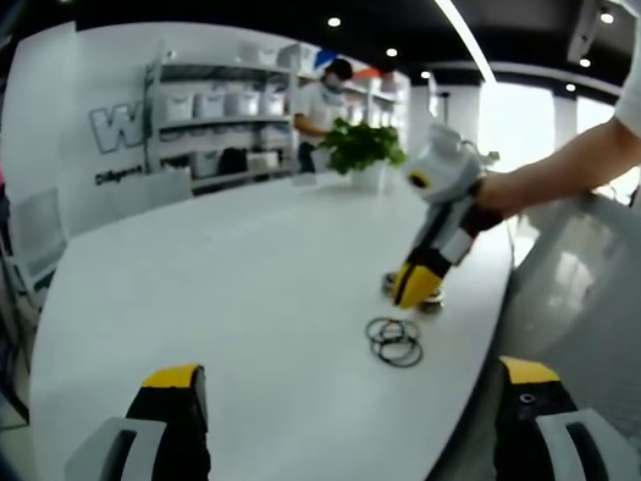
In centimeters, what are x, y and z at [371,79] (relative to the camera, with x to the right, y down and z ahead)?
(71.2, -241.6, 330.7)

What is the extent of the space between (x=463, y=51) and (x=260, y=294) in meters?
5.242

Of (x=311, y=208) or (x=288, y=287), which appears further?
(x=311, y=208)

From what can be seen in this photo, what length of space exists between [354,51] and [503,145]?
10.982 feet

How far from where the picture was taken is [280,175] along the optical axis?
3110mm

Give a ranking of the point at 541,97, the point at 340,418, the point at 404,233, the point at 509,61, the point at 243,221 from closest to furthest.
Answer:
1. the point at 340,418
2. the point at 404,233
3. the point at 243,221
4. the point at 509,61
5. the point at 541,97

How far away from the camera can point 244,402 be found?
0.191 meters

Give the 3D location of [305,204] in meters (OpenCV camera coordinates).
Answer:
(-0.049, -0.119, 0.857)

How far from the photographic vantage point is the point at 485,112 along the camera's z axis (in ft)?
13.241

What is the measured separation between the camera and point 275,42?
2612 millimetres

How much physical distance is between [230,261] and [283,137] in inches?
118.86

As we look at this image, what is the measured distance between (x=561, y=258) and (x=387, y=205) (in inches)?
22.77

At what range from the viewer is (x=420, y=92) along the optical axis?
15.120ft

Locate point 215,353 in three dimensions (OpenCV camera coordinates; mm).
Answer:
(-117, 121, 248)

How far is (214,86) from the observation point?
2.305 metres

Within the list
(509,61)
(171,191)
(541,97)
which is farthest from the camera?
(541,97)

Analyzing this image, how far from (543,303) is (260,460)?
0.360 meters

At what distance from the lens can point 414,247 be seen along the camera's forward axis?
294mm

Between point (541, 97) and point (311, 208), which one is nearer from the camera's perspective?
point (311, 208)

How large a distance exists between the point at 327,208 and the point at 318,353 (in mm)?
588

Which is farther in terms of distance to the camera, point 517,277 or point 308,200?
point 308,200

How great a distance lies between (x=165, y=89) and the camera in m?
1.962

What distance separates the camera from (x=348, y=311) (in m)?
0.314
